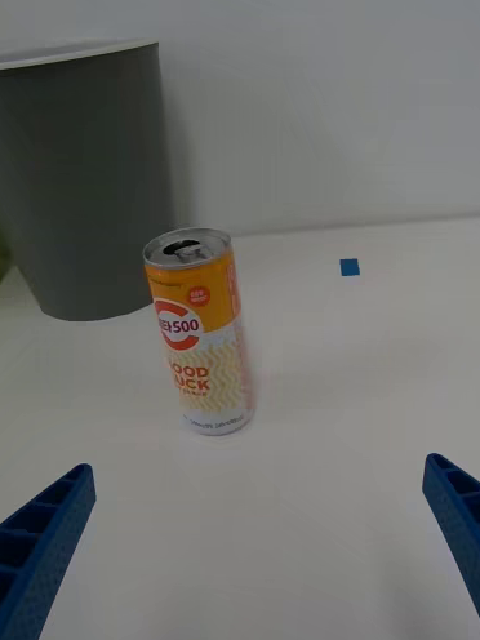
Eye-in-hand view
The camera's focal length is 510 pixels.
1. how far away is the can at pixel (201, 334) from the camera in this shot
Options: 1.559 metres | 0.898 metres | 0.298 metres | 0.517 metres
0.298 metres
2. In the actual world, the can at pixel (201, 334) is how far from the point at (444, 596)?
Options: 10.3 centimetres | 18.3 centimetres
18.3 centimetres
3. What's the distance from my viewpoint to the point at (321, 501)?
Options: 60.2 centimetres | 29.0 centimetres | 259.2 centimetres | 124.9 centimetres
29.0 centimetres
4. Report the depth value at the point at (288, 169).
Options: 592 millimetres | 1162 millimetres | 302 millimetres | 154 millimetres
592 millimetres
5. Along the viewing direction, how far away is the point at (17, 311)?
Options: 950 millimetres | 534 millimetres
534 millimetres
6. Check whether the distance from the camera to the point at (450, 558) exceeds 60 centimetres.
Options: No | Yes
No
